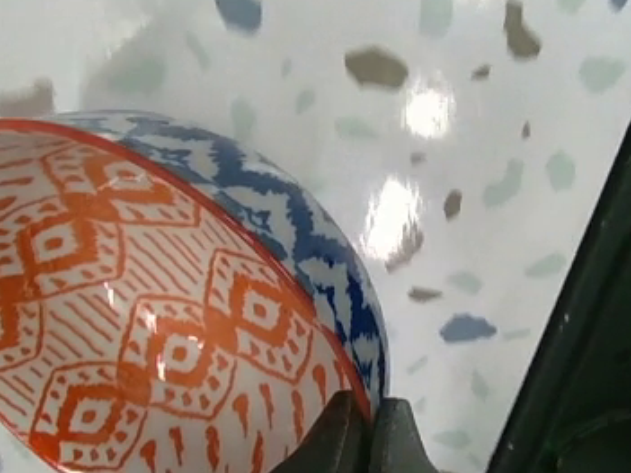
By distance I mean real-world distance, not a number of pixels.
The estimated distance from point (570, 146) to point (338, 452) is 17.0 cm.
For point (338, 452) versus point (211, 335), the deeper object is point (211, 335).
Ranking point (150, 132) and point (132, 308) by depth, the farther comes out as point (132, 308).
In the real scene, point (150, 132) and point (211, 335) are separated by 6.7 cm, point to point.
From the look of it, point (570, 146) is 23.8 cm from the camera.
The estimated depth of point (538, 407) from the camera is 27.3 cm.
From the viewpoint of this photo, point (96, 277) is 18.4 cm away.
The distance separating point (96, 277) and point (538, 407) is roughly 18.0 cm.
